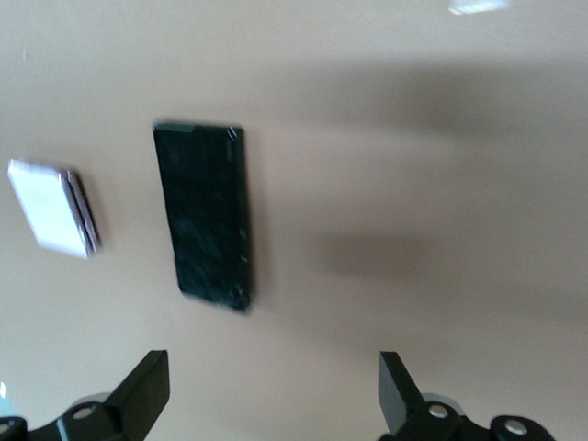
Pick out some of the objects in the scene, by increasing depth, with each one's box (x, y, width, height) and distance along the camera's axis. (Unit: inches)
1. black smartphone: [153, 121, 98, 190]; 10.1 in
2. white rectangular box: [8, 160, 90, 98]; 13.1 in

